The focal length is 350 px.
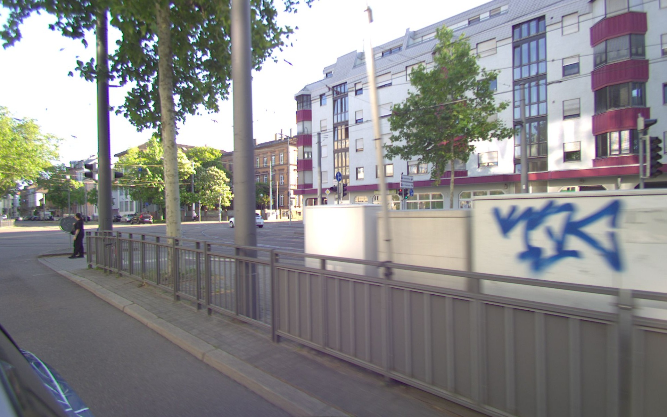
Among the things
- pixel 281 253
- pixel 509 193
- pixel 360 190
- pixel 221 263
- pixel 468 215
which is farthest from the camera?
pixel 360 190

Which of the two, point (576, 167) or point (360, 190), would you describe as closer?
point (576, 167)

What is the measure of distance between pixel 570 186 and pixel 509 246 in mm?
25356

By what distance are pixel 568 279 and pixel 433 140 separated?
562 inches

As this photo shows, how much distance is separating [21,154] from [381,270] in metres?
64.2

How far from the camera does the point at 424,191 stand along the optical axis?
2982 cm

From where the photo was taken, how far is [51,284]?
27.8 feet

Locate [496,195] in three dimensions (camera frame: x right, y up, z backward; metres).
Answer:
(12.61, 0.89, -26.05)

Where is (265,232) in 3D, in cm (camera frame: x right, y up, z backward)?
(-584, -230, -3243)

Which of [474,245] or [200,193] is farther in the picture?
[200,193]

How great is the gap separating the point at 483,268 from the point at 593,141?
25618 millimetres

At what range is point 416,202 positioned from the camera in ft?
100

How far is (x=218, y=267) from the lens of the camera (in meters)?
10.4

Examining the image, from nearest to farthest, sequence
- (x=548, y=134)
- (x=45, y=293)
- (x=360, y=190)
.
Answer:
(x=45, y=293)
(x=548, y=134)
(x=360, y=190)

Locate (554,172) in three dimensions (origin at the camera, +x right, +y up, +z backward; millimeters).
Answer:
(15278, 2259, -23412)

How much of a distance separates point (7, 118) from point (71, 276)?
256 ft

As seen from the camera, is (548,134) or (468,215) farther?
(468,215)

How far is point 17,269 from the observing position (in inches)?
437

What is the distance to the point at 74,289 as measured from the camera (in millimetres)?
7453

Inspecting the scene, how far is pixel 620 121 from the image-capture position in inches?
808

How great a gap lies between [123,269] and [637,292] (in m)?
7.68

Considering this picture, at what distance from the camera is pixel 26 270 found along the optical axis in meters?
11.0

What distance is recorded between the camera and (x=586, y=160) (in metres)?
22.3
